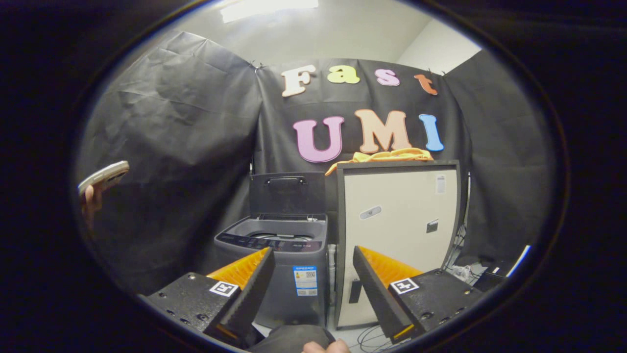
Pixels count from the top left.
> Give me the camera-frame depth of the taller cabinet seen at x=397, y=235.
Around 35.2 centimetres
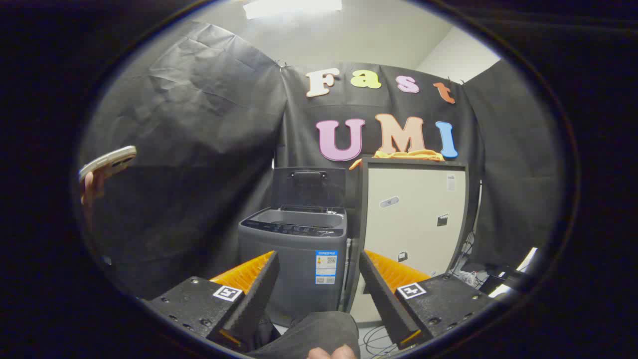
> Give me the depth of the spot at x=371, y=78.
Around 92.3 centimetres
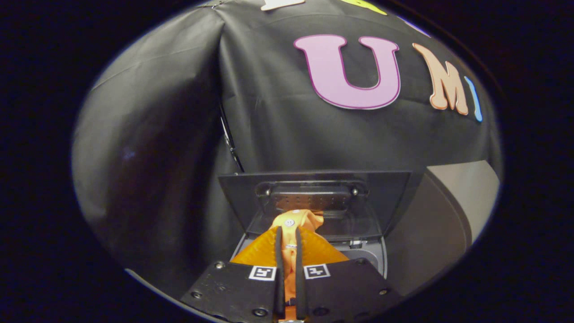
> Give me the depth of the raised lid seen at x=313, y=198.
Around 23.2 centimetres
